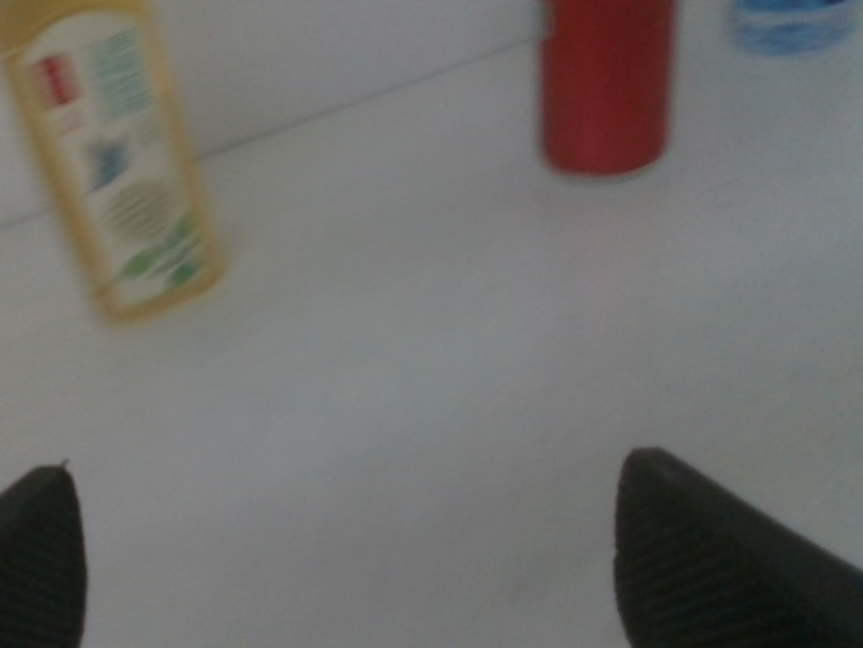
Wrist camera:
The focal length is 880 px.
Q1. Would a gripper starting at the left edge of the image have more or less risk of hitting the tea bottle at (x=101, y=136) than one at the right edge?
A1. more

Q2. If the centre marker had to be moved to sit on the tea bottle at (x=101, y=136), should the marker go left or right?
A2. left

